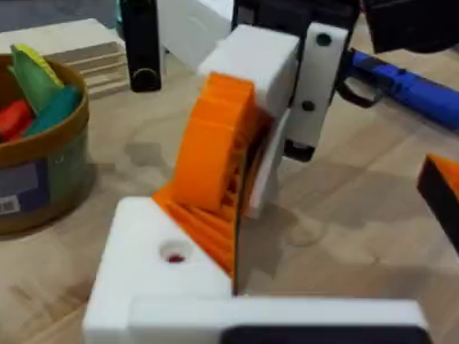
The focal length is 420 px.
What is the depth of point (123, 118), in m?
0.482
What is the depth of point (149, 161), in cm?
43.0
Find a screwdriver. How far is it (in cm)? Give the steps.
Position in the image: (443, 104)
Opposite edges: (414, 110), (429, 80)
Span in the image = √((429 − 414)² + (110 − 80)²) = 34 px
True span ≈ 4.3 cm
Distance from the camera = focal length × true span / span in the image = 420 × 4.3 / 34 = 53.1 cm
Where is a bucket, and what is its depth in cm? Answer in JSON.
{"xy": [0, 187], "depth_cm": 29.3}
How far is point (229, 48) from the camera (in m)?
0.186
